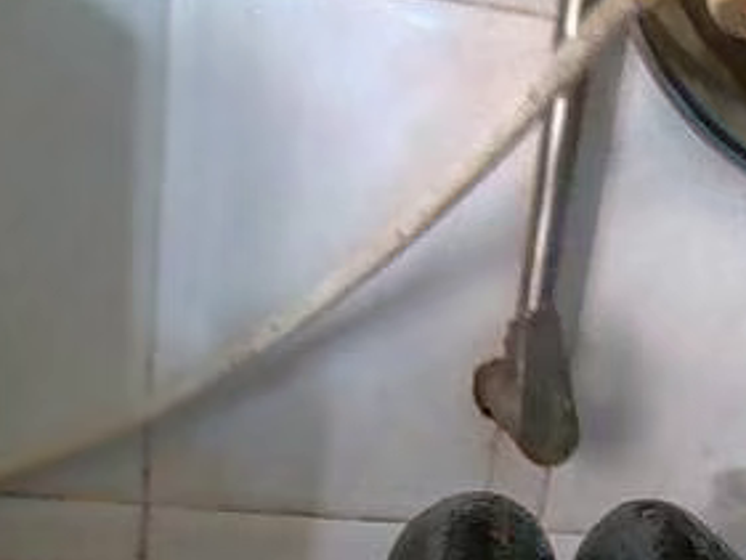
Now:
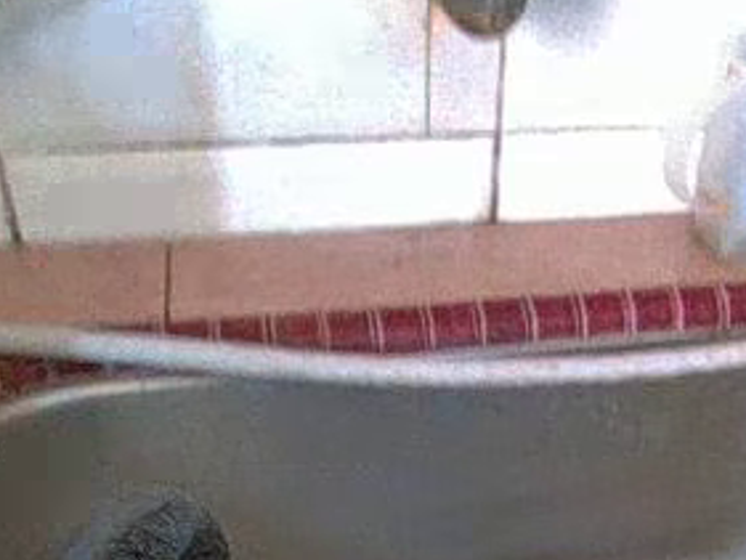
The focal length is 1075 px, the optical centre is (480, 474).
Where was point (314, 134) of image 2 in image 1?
[394, 516]
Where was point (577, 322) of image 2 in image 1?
out of view
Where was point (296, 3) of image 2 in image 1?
[398, 421]
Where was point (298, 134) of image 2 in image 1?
[382, 514]
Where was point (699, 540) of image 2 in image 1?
out of view
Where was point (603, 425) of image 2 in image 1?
out of view
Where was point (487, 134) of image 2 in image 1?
hidden
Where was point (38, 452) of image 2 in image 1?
out of view
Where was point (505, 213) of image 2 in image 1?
out of view
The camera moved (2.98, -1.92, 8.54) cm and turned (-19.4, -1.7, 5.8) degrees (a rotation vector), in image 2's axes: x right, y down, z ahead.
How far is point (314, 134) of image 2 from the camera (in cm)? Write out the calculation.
In image 1: (394, 516)
Lens distortion: small
Corrected for the turn = (394, 516) rotated by (19.4, 1.7, -5.8) degrees = (409, 150)
Disparity in x = 409 - 314 = 95 px
Pixels from centre = 409 - 480 = -71 px
Depth = (focal length · move right - pixels from centre · move ahead) / disparity = (1075 · 2.98 - (-71) · 8.54) / 95 = (3203.5 - (-606.34)) / 95 = 3809.84 / 95 = 40.1 cm
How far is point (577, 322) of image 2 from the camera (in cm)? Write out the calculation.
In image 1: out of view, so can't triangulate
Depth ≈ 38.8 cm
